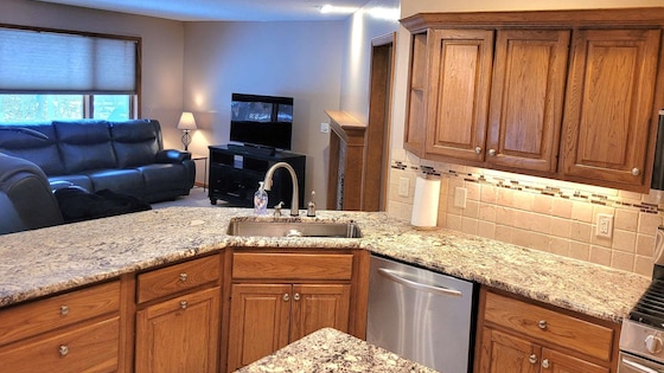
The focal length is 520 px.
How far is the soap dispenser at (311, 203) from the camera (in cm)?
292.4
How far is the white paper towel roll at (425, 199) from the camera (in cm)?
286.7
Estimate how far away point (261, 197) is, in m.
2.851
